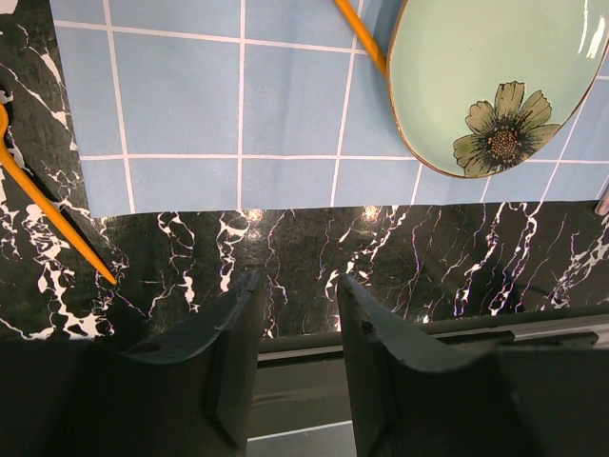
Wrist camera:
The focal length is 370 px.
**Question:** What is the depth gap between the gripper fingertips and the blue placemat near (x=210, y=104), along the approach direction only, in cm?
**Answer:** 16 cm.

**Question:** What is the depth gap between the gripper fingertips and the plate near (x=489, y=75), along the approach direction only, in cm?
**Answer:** 22 cm.

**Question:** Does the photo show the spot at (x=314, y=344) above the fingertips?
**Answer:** No.

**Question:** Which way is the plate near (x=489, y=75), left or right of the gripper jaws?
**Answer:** Right.

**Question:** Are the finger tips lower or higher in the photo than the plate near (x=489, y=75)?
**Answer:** Lower.

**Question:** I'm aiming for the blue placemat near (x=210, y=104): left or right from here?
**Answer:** Left.

